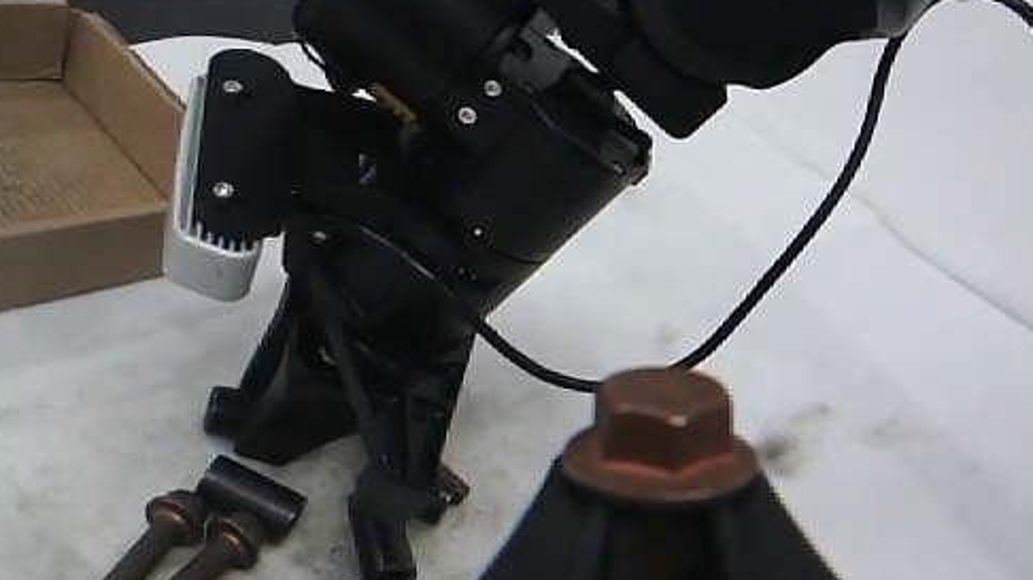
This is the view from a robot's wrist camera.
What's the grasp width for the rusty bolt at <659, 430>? around 0.7 in
